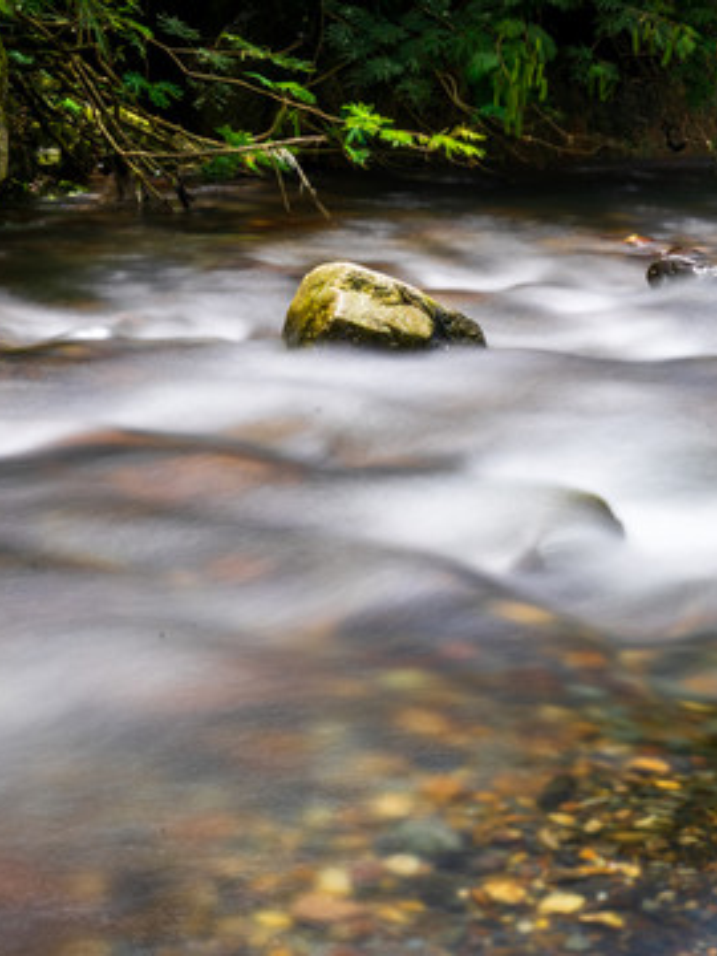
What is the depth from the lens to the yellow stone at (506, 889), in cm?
187.7
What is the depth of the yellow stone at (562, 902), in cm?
183.6
